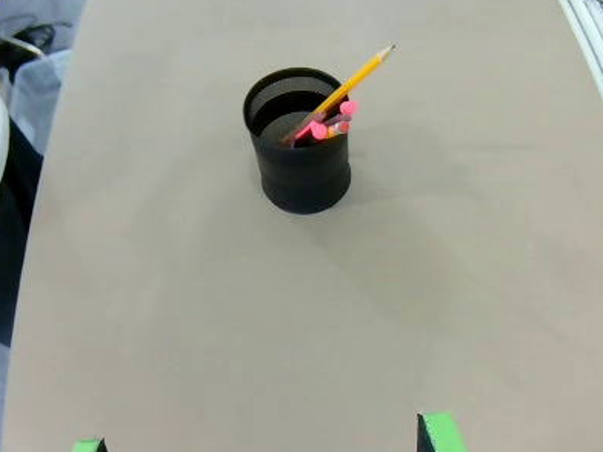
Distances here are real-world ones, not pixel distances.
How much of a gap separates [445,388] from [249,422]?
0.16 meters

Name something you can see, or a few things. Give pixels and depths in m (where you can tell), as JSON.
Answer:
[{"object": "yellow pencil-like pen", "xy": [356, 76]}, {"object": "pen holder", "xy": [299, 151], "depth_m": 0.414}]

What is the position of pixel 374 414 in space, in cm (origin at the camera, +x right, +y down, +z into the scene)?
(5.8, 14.5, 41.4)

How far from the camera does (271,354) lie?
1.457ft

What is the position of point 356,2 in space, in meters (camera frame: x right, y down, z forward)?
(0.067, -0.263, 0.620)

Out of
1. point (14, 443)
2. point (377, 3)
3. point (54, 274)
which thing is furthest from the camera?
point (377, 3)

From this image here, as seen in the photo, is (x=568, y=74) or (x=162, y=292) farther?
(x=568, y=74)

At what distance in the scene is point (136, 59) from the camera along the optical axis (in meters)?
0.61

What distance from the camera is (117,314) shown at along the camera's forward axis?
0.47 meters

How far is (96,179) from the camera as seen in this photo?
539mm

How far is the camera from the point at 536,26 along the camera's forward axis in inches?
23.04

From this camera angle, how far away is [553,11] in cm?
59.7

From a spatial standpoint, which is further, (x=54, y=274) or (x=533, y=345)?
(x=54, y=274)

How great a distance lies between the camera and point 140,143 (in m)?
0.55

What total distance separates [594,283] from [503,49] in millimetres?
274

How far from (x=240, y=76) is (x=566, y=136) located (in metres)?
0.34

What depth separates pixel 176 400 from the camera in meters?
0.43

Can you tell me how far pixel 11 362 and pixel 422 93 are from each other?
0.48 metres
